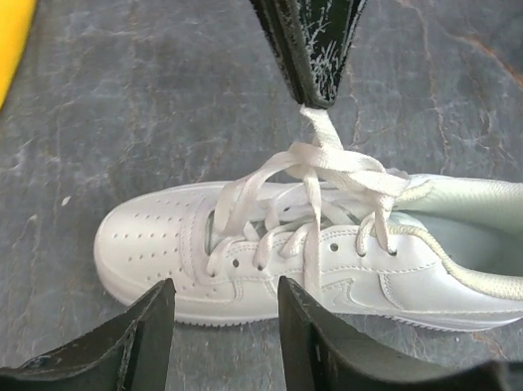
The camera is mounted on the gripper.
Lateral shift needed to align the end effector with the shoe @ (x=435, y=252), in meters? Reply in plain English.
Taken left-right from the claw, the shoe @ (x=435, y=252) is located 0.091 meters right.

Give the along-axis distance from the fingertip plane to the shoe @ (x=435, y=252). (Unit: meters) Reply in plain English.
Depth-wise, along the approach, the shoe @ (x=435, y=252) lies in front of the fingers by 0.022 meters.

